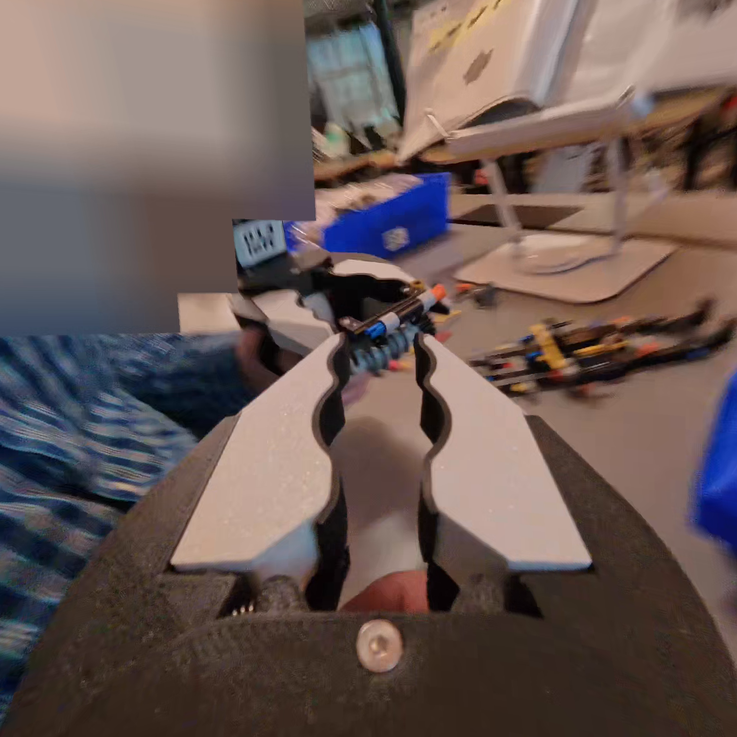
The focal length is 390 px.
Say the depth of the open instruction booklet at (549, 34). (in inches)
15.3 in

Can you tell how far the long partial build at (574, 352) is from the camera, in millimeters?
320 mm

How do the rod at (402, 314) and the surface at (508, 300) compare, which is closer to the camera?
The rod at (402, 314)

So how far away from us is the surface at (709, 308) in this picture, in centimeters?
32.1 cm

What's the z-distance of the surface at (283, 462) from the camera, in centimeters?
8.1 cm

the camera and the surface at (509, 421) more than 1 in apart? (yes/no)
Yes

